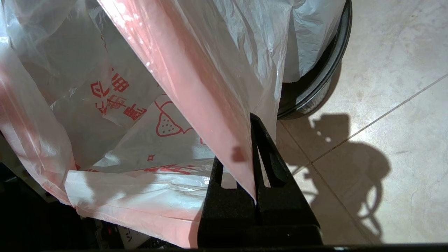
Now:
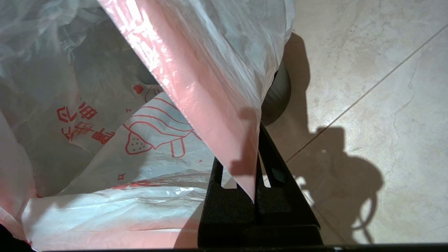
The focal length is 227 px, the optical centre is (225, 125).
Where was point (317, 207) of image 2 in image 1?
[347, 208]
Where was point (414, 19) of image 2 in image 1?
out of view
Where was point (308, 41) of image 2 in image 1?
[358, 26]
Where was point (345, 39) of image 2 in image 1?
[404, 25]
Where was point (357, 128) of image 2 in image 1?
[405, 129]
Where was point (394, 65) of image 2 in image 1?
out of view
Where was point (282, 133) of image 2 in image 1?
[316, 126]
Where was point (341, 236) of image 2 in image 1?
[372, 243]
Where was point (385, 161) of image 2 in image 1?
[436, 169]
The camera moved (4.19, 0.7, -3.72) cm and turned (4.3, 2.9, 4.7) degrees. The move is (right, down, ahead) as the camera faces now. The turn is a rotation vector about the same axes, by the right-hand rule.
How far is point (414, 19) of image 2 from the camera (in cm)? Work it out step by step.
In image 1: out of view, so can't triangulate
Depth: about 46.2 cm
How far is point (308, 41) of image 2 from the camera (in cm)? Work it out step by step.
In image 1: (358, 26)
Lens distortion: small
Without the rotation = (358, 26) rotated by (-4.3, -2.9, -4.7) degrees = (332, 39)
Shift in x = 332 - 308 = 24 px
Pixels from centre = 332 - 225 = 107 px
Depth = (focal length * move right - pixels from centre * move ahead) / shift = (227 * 4.19 - 107 * (-3.72)) / 24 = (951.13 - (-398.04)) / 24 = 1349.17 / 24 = 56.2 cm
